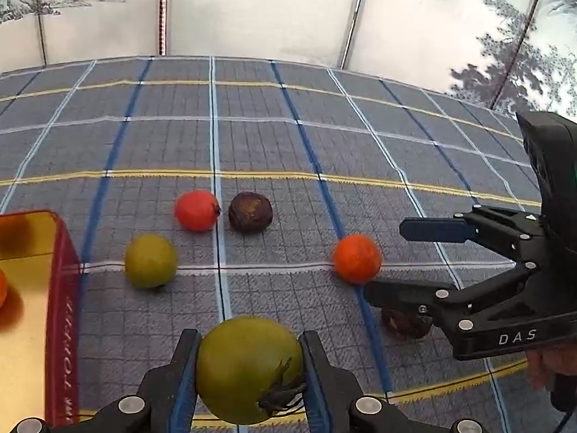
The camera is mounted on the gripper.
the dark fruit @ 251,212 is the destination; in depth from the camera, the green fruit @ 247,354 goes farther
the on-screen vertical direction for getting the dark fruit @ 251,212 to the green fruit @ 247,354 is down
